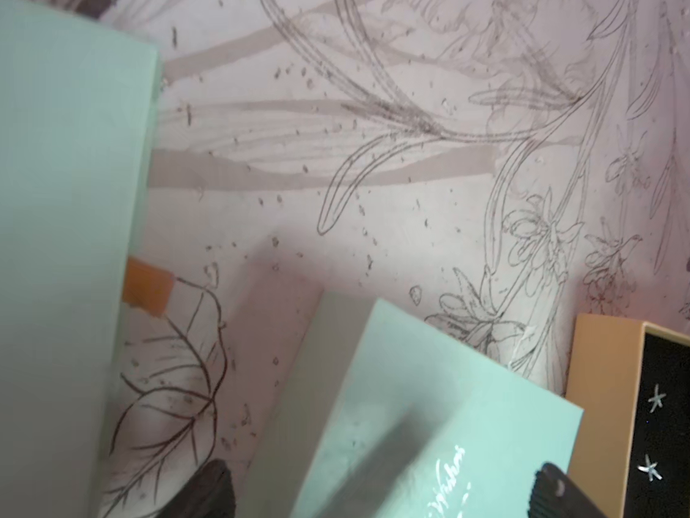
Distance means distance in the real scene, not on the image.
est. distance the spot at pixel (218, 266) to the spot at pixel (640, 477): 20 centimeters
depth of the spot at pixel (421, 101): 15 centimeters
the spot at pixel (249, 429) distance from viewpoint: 13 centimeters
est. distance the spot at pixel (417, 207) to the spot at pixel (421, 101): 4 centimeters
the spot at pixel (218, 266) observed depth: 13 centimeters
